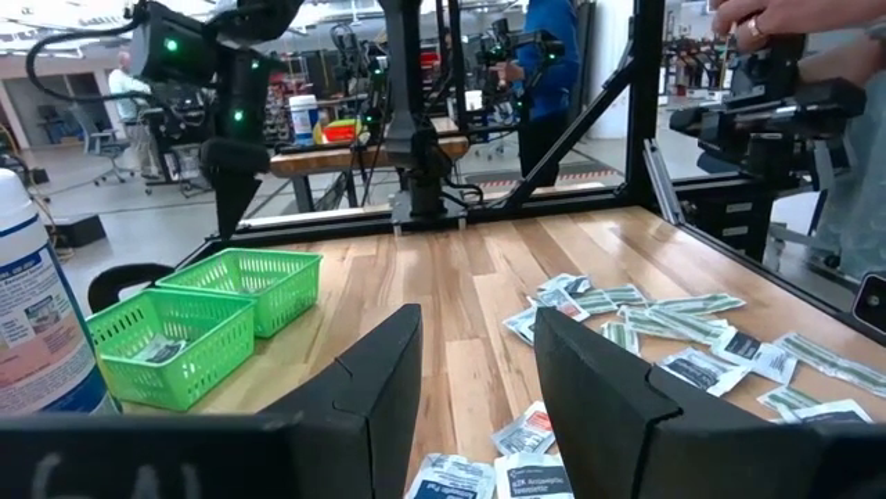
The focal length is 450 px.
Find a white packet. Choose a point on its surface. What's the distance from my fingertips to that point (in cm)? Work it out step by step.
Where the fingertips would meet: at (487, 333), depth ~ 11.0 cm
White packet: at (450, 477), depth ~ 29.2 cm
Ahead = object depth - fingertip depth = 29.2 - 11.0 = 18.2 cm
Right of the fingertips ~ -0.7 cm
Down from the fingertips ~ 12.6 cm
Straight-line distance = sqrt(ahead**2 + right**2 + down**2) = sqrt(18.2**2 + (-0.7)**2 + 12.6**2) = 22.1 cm
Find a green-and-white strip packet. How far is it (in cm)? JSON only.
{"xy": [838, 368], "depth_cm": 35.0}
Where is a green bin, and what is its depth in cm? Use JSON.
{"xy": [238, 269], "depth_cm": 58.9}
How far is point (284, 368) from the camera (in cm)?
42.6
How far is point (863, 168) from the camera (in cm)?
224.5
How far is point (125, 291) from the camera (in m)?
0.595
